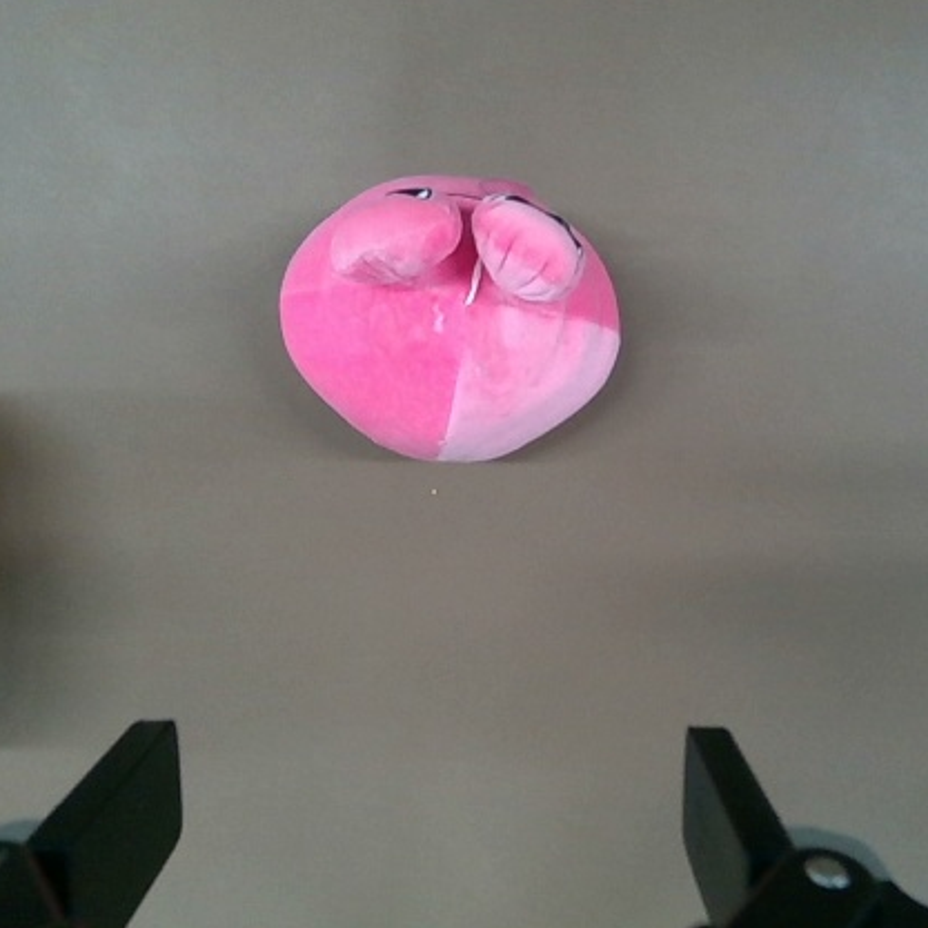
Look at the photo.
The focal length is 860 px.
the toy depth along approach from fingertips = 257 millimeters.
Own-frame vertical fingertip shift toward the toy = Up.
